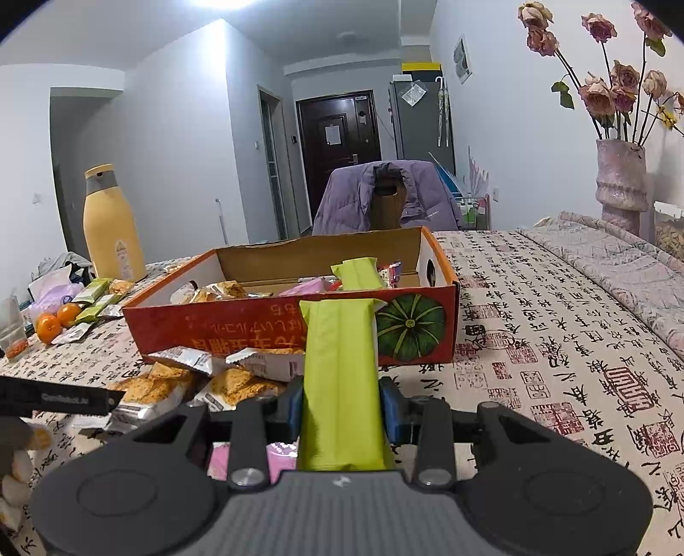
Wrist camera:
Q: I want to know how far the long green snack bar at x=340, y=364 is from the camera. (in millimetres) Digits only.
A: 132
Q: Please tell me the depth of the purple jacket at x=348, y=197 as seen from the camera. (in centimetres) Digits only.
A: 121
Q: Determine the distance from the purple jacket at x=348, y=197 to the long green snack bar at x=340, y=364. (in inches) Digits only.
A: 46
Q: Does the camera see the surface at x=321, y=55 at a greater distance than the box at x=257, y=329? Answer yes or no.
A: yes
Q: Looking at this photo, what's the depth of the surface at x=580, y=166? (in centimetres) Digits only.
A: 73
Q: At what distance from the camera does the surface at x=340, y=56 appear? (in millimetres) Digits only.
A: 3431
